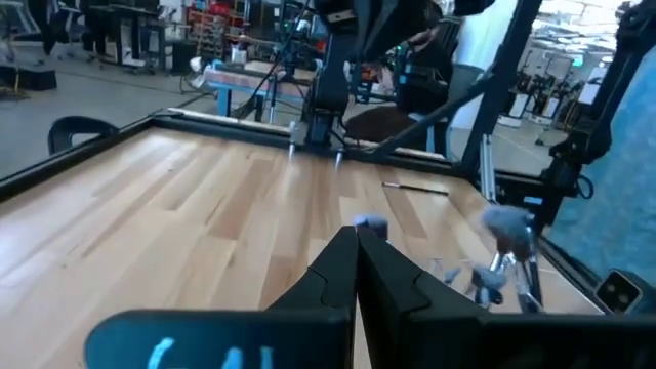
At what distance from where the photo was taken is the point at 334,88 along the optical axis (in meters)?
0.702

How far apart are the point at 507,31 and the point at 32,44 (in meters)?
5.121

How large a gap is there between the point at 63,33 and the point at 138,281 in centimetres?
532.3

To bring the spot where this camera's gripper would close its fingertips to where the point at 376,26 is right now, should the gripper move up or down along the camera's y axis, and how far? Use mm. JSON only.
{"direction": "up", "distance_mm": 175}

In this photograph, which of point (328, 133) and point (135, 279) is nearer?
point (135, 279)

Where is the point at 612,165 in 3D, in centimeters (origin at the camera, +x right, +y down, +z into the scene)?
(181.6, -14.6, 211.5)

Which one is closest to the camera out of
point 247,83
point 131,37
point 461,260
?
point 461,260

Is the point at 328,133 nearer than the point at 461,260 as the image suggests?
No

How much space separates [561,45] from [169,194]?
5134mm

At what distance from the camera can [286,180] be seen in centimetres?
59.3

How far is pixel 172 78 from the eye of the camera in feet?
14.464

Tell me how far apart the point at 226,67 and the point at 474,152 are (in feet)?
4.691

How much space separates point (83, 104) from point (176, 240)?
3.704 metres

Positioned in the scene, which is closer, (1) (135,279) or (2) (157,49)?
(1) (135,279)

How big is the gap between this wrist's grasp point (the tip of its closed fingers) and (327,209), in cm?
41.2

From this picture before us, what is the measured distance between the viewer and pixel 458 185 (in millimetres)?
738

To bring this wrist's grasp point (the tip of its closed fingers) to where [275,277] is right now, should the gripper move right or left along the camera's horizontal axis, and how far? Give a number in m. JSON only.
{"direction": "left", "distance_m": 0.070}

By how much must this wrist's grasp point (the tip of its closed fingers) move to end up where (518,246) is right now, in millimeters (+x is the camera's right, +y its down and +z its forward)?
(139, 27, 153)

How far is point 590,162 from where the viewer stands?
2.517ft

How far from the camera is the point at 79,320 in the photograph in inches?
10.49

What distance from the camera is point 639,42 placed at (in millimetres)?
636

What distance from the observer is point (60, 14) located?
13.218 feet

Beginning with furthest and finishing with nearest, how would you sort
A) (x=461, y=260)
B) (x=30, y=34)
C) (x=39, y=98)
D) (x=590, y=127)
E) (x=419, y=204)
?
(x=30, y=34), (x=39, y=98), (x=590, y=127), (x=419, y=204), (x=461, y=260)

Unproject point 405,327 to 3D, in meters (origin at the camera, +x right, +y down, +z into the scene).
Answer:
(0.014, 0.026, 0.061)

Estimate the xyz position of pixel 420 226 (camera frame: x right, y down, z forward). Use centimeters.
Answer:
(14.3, 6.0, 52.7)

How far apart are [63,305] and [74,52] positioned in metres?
5.461

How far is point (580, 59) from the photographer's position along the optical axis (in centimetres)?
392.3
